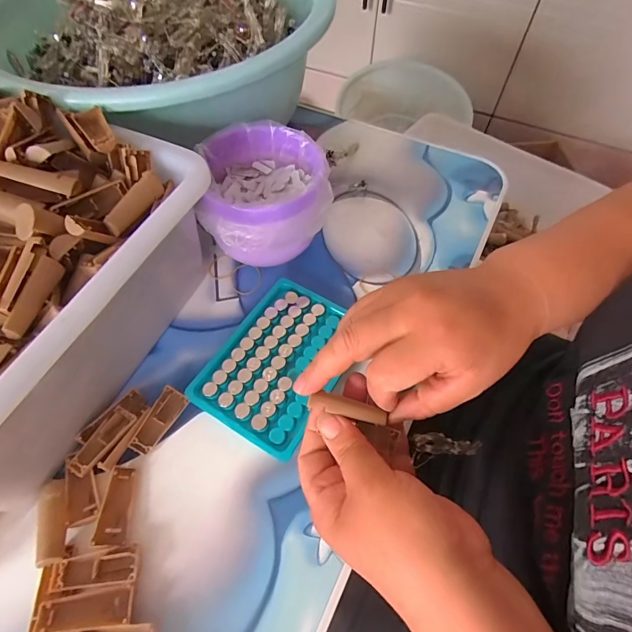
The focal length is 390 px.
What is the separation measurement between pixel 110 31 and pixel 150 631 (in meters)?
0.480

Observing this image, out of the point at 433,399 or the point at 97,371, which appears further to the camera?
the point at 97,371

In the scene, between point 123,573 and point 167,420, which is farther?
point 167,420

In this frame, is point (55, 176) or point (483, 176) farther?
point (483, 176)

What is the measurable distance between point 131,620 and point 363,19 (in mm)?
1307

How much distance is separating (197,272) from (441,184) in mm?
279

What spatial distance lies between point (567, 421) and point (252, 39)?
42.7 centimetres

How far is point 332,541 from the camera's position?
0.670 feet

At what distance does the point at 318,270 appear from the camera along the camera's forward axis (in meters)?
0.371

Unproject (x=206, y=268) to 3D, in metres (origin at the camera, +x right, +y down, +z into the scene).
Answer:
(-0.106, -0.046, 0.379)

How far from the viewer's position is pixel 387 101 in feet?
3.545

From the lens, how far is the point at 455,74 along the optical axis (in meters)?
1.147

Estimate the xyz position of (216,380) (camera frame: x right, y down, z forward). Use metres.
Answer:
(-0.077, 0.050, 0.302)

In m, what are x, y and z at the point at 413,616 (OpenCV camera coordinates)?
(0.044, 0.135, 0.175)

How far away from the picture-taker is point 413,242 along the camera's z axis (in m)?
0.393

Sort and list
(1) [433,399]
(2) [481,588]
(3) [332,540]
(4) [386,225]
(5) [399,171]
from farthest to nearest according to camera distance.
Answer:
(5) [399,171] → (4) [386,225] → (1) [433,399] → (3) [332,540] → (2) [481,588]

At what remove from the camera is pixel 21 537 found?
0.271 meters

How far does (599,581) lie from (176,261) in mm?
349

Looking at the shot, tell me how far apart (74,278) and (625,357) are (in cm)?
33.5

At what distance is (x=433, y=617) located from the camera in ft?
0.554

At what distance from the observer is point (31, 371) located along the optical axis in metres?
0.207

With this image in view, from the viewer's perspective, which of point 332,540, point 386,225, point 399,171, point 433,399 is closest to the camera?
point 332,540

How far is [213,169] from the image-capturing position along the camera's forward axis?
0.344 metres
